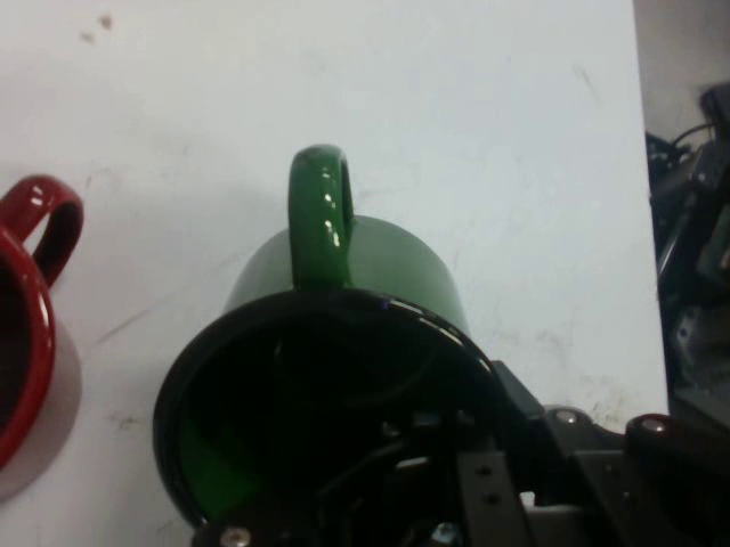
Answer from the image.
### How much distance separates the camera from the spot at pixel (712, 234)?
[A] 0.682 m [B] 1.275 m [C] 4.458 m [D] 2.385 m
A

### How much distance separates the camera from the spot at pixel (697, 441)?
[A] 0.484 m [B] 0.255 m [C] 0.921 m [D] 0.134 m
D

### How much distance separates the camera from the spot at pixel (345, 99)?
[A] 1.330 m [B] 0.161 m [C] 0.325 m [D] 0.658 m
C

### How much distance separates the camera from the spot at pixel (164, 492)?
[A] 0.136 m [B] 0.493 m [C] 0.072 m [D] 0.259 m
D

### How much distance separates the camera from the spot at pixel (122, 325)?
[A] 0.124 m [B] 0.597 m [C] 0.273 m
C

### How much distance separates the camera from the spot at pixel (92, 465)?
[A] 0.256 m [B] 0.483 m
A

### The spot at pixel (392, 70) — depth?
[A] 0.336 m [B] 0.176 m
A

